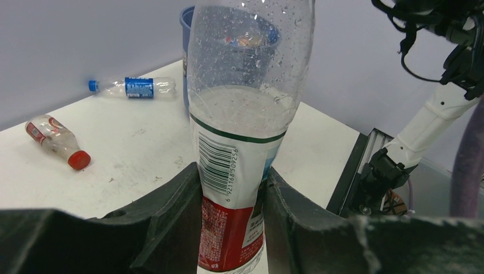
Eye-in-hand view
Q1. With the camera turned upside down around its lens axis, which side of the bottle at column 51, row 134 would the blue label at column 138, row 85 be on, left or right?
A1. left

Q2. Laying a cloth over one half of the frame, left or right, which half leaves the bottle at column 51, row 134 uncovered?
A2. right

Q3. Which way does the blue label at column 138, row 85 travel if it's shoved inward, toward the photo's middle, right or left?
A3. right

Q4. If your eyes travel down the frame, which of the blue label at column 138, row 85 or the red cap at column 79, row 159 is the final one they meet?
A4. the red cap

